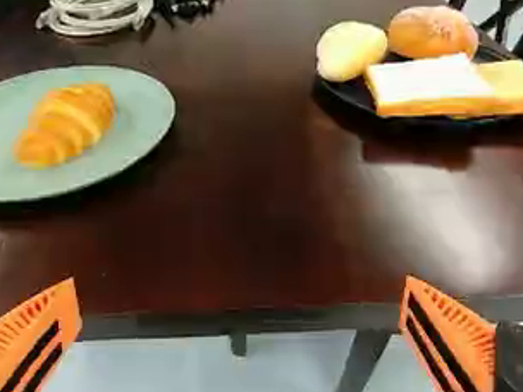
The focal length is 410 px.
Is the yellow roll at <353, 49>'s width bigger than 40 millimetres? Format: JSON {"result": true}
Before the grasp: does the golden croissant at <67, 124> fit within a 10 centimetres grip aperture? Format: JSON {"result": true}
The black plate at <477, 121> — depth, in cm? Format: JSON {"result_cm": 41.9}
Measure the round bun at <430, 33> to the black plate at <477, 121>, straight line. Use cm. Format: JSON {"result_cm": 13.5}
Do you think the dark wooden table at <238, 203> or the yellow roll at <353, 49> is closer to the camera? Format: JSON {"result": "dark wooden table"}
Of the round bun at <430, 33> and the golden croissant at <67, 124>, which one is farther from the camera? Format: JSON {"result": "round bun"}
